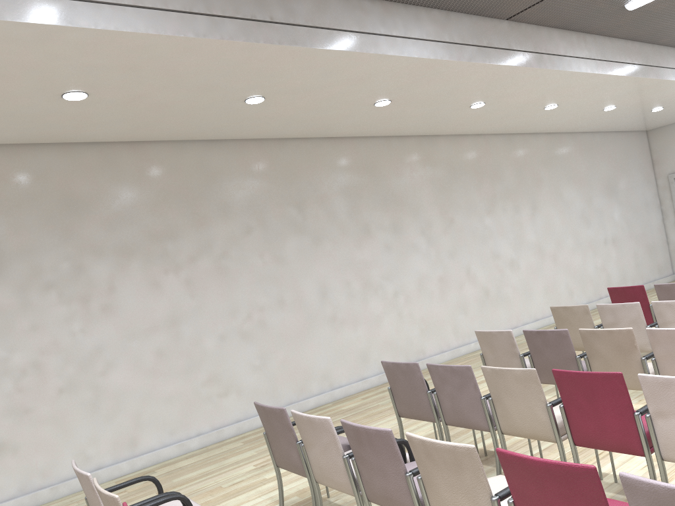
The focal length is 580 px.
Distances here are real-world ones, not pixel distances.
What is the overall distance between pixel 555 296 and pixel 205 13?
340 inches

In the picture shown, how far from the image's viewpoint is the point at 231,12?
4.28 metres

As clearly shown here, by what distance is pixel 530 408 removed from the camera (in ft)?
12.6

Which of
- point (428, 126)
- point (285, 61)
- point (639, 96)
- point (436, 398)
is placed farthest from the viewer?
point (639, 96)

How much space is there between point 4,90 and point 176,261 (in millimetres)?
2699

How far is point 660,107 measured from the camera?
34.7 feet

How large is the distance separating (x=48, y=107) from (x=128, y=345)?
258cm

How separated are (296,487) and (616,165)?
10.7 meters

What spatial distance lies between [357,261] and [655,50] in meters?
5.12

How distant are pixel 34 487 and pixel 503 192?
8132mm

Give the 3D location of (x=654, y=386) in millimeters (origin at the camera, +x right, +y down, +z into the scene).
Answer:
(1691, 708, 3115)

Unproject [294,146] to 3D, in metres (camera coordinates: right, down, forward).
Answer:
(-0.57, -1.43, 7.80)

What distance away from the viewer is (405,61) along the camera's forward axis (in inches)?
214

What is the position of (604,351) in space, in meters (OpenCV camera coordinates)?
(2.13, 0.78, 4.67)

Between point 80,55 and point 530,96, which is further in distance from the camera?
point 530,96

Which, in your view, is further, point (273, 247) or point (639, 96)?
point (639, 96)

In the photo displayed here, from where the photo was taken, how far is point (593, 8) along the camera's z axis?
635cm

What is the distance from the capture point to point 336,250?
800cm

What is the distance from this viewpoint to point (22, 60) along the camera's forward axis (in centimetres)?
396

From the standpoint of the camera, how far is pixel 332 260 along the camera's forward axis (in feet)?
26.1

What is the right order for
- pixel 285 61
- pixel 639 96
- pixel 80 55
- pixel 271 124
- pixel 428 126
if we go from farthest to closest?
pixel 639 96 → pixel 428 126 → pixel 271 124 → pixel 285 61 → pixel 80 55

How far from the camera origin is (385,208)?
8602 millimetres
